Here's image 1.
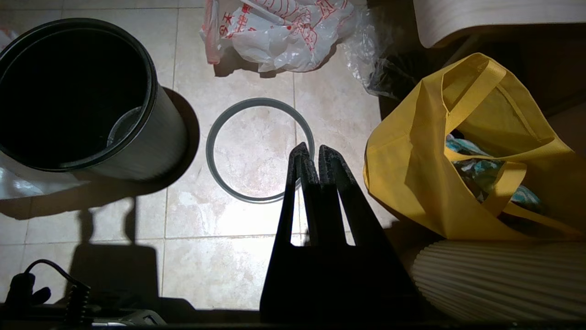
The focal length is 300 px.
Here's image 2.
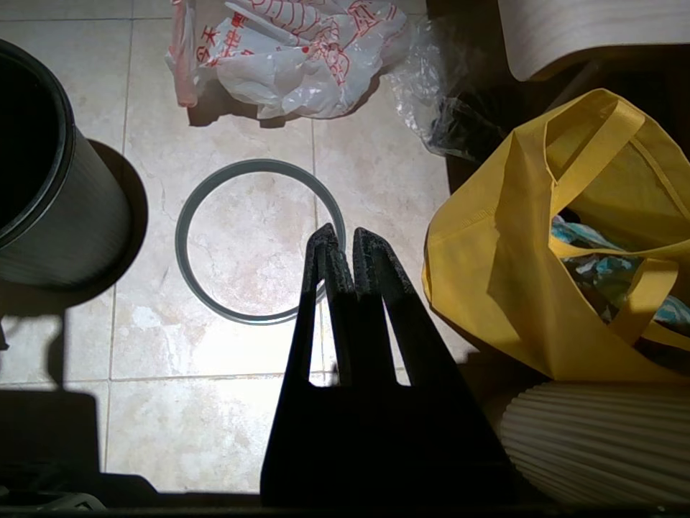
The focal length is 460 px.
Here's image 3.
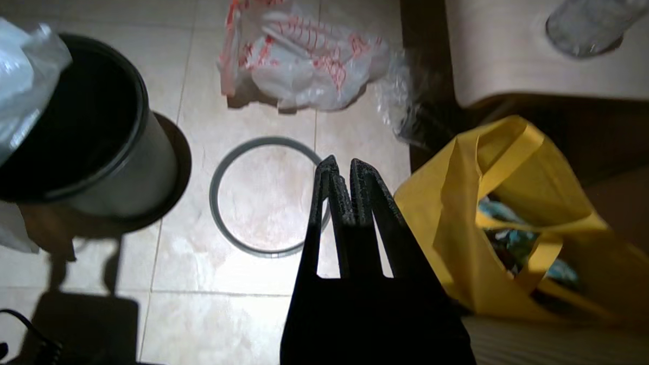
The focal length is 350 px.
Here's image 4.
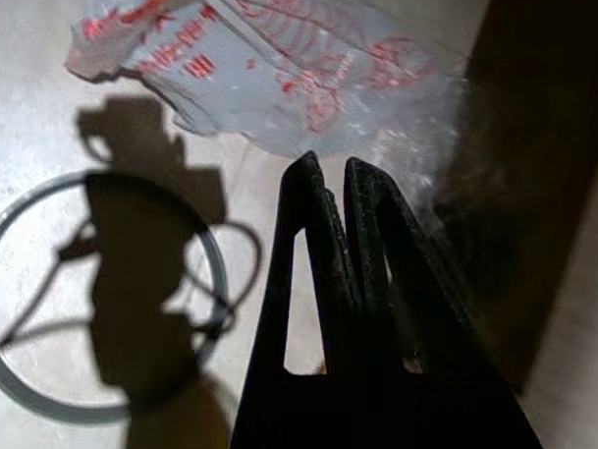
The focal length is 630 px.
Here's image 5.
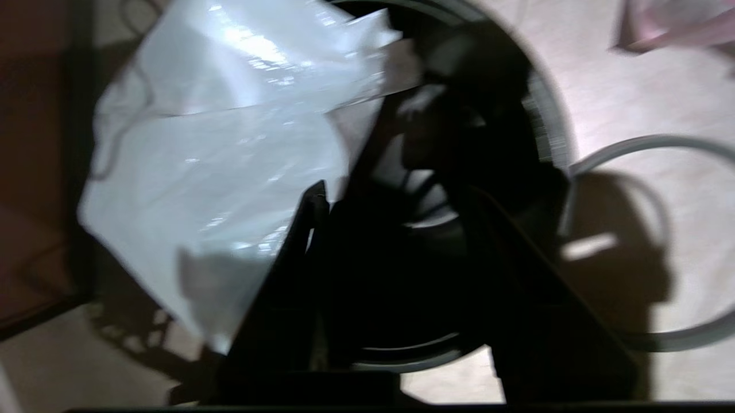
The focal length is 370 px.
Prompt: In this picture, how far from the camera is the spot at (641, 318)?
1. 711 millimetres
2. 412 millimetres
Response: 2.

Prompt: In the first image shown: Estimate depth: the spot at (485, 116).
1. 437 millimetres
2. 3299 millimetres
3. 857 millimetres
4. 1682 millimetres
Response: 1.

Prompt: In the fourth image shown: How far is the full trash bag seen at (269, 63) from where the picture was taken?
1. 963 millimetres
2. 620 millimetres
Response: 2.

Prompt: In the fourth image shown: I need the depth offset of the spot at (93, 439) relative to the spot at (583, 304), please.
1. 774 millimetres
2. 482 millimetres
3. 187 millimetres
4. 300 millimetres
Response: 4.

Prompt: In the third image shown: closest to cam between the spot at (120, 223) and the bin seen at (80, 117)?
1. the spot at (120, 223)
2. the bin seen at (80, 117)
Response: 2.

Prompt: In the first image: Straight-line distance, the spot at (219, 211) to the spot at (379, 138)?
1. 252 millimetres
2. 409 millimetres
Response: 2.

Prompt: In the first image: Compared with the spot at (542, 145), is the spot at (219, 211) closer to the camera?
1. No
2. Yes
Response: 1.

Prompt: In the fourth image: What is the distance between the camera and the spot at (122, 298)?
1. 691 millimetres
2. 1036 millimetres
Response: 1.

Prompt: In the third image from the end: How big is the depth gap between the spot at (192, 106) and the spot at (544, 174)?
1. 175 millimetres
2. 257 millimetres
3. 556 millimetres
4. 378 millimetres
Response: 4.

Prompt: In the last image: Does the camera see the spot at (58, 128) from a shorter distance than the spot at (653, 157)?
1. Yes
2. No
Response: 2.

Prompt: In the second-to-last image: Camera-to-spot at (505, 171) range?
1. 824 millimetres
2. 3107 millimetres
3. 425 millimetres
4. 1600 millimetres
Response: 1.

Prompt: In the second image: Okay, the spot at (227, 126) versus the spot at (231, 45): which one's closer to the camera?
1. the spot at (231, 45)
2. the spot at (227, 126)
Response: 1.

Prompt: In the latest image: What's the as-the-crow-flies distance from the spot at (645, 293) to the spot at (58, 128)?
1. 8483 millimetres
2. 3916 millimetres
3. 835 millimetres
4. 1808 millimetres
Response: 3.

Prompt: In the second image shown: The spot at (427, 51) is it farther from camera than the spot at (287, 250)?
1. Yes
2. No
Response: 1.

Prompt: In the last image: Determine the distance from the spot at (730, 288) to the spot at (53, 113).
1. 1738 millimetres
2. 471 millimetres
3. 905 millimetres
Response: 3.

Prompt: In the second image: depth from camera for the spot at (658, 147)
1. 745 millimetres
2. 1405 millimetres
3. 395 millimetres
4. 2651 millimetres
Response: 3.

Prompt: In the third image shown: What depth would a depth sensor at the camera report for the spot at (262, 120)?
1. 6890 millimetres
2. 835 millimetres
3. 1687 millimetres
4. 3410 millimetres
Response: 2.

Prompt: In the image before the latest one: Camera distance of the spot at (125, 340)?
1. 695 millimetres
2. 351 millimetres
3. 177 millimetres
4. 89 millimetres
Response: 1.

